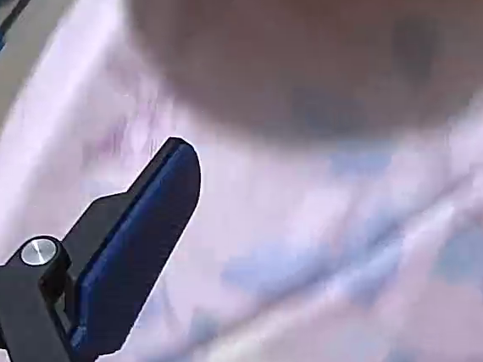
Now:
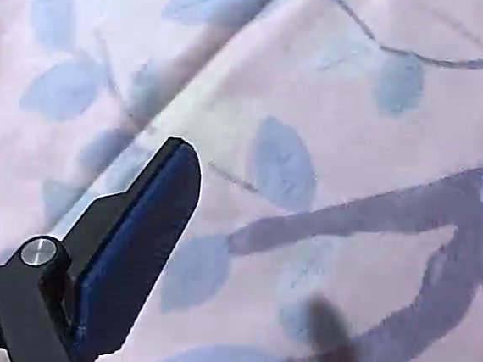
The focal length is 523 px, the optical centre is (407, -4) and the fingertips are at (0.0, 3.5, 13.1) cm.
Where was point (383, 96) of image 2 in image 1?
out of view
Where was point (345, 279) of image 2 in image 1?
out of view
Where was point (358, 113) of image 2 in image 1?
out of view
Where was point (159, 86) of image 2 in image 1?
[212, 326]
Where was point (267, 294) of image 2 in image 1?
out of view
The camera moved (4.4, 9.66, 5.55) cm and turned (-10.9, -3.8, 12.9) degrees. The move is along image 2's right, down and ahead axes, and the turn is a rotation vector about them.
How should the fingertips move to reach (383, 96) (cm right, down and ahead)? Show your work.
Same point in image 1: out of view, so can't triangulate
Depth by eye ≈ 16.0 cm
Right of the camera = (x - centre x) · depth / focal length = (383 - 407) · 16.0 / 523 = -0.7 cm
Down from the camera = (y - centre y) · depth / focal length = (96 - (-4)) · 16.0 / 523 = 3.1 cm
From the fingertips = (right, down, depth) - fingertips = (-0.7, 3.1, 16.0) - (0.0, 3.5, 13.1) = (-0.7, -0.4, 2.9) cm
Between the fingers? no
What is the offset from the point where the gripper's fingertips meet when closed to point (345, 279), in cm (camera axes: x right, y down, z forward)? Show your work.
Same point in image 1: out of view, so can't triangulate
Depth by eye ≈ 13.7 cm
Right of the camera ≈ -1.8 cm
Down from the camera ≈ 8.3 cm
From the fingertips = (right, down, depth) - fingertips = (-1.8, 8.3, 13.7) - (0.0, 3.5, 13.1) = (-1.8, 4.8, 0.6) cm
Between the fingers? no
